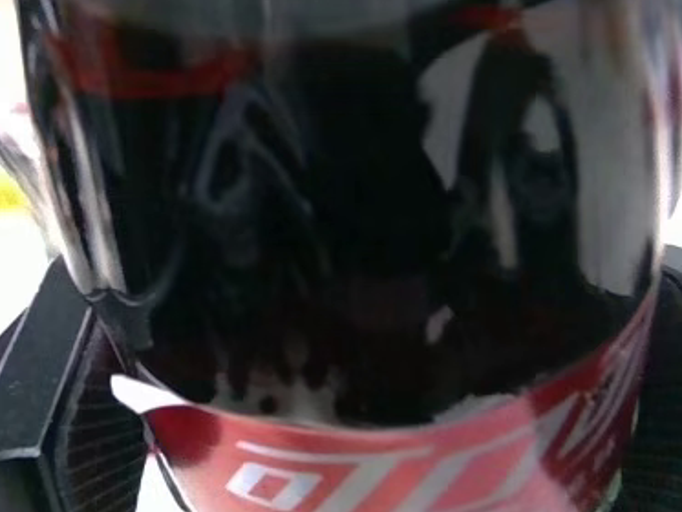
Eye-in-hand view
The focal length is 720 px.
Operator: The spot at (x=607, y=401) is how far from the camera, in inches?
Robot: 2.6 inches
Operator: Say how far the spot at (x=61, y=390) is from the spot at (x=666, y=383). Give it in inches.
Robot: 2.2 inches
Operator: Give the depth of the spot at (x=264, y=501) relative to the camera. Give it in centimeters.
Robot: 6.3 centimeters
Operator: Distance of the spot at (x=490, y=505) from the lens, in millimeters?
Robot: 64 millimeters
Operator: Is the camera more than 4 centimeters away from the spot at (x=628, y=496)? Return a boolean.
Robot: True
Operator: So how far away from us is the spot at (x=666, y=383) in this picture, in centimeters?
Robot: 7.3 centimeters
